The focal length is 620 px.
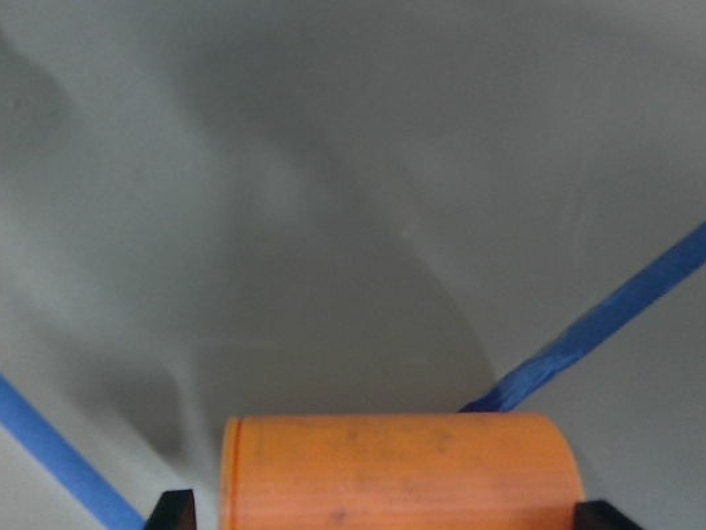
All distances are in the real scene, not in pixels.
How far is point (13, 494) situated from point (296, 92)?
0.134m

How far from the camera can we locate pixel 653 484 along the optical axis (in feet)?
0.609

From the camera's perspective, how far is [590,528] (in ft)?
0.437

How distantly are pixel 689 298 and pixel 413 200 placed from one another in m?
0.084

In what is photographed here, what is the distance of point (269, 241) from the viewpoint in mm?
161

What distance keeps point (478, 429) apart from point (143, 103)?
11.4 centimetres

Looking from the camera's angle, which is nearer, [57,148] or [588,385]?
[57,148]

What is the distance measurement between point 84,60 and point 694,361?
183mm

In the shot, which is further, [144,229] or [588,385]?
[588,385]

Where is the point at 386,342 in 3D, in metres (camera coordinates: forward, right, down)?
(0.169, 0.009, 0.021)

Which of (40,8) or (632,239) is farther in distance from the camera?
(632,239)

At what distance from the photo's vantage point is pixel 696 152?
16.9 cm

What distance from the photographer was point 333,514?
0.127 meters

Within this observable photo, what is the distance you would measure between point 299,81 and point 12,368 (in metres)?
0.106

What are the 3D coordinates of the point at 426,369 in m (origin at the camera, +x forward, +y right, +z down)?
(0.172, 0.021, 0.029)

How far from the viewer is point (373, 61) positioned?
0.156 meters

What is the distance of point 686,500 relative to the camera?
18.8 cm

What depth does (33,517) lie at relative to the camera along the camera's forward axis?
168mm

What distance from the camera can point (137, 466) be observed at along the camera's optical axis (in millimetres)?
168

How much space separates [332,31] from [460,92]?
36 mm

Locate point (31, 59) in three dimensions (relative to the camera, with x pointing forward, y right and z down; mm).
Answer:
(148, -78, -50)
